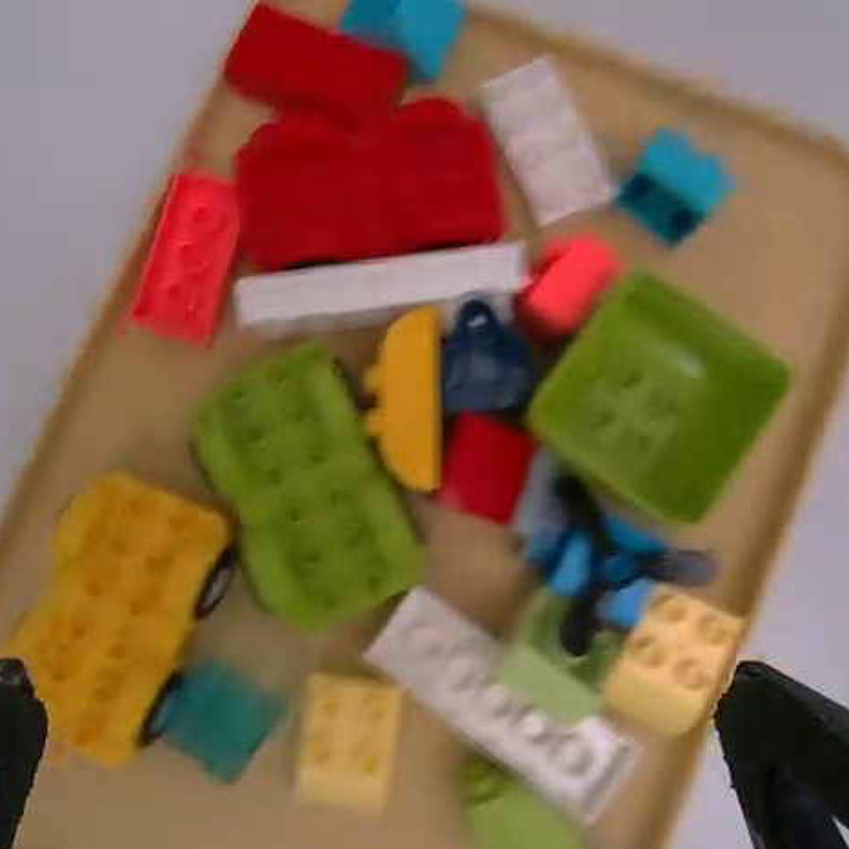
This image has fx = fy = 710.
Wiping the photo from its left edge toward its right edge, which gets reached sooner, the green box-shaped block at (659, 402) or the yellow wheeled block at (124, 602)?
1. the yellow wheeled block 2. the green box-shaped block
1.
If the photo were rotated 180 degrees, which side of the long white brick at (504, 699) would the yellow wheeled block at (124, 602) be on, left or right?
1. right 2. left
1.
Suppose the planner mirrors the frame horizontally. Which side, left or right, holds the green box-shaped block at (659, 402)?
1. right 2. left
2.
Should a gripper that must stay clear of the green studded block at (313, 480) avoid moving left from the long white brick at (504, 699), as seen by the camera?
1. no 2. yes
2.
